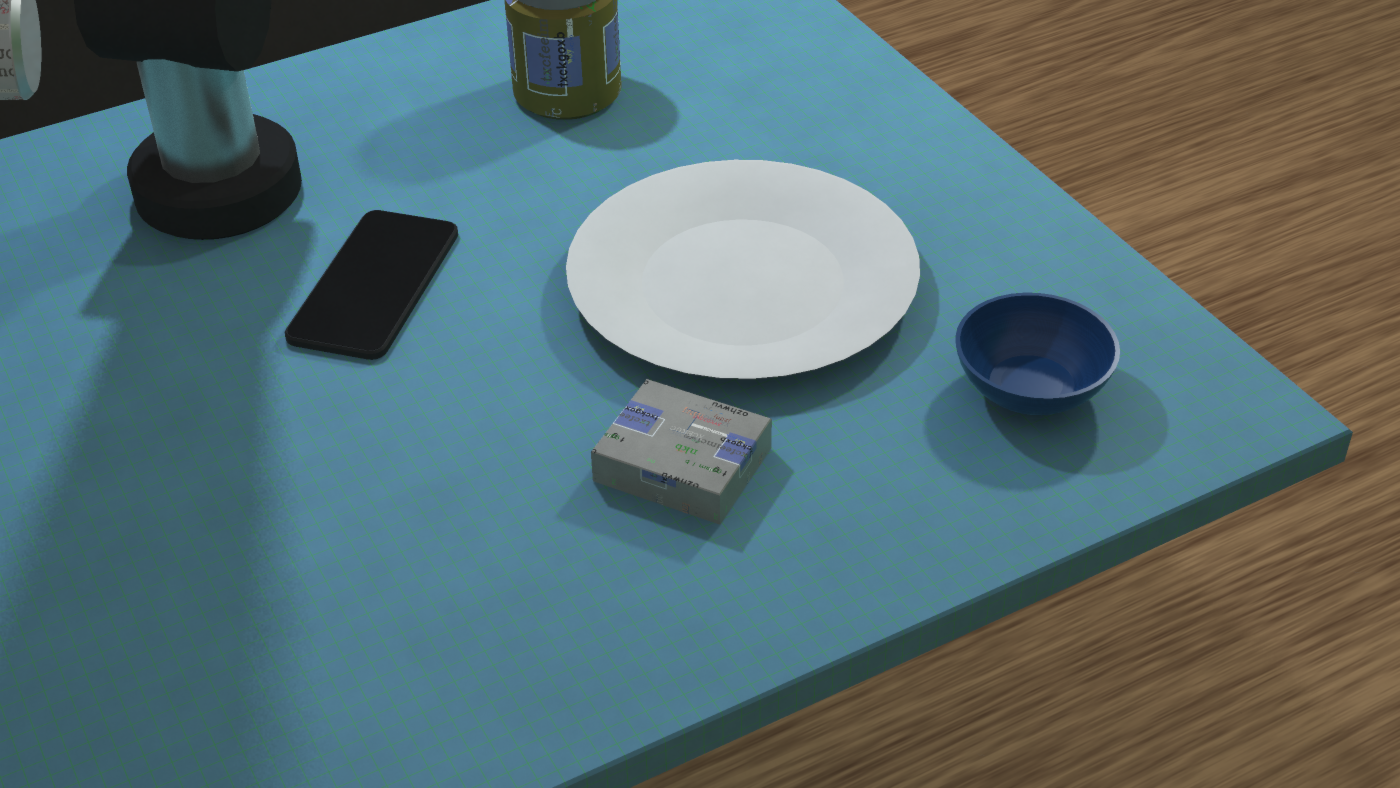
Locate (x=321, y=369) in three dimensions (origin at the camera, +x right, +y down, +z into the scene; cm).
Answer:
(-25.5, -1.6, 127.1)

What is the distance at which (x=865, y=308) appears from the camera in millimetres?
1294

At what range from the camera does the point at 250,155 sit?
138.3 centimetres

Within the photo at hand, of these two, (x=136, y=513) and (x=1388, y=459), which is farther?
(x=1388, y=459)

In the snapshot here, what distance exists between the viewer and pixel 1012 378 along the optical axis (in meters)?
1.249

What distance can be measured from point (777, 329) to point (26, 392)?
19.86 inches

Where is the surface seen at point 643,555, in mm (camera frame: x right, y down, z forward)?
(-34, 97, 1140)

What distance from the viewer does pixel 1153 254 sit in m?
2.491

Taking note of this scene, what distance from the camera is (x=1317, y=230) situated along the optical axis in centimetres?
252.4

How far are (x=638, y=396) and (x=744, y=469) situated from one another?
0.089 meters

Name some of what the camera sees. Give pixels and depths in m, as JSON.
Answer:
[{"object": "plate", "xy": [743, 269], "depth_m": 1.339}, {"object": "box", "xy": [682, 451], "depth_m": 1.168}]

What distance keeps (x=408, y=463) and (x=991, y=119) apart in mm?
1703

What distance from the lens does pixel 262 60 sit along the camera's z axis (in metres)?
1.767

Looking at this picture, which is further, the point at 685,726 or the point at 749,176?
the point at 749,176

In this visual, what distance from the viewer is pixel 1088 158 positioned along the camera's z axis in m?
2.655

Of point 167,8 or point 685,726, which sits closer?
point 685,726

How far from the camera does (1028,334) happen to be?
4.158ft

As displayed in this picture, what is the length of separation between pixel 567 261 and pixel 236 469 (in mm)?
274
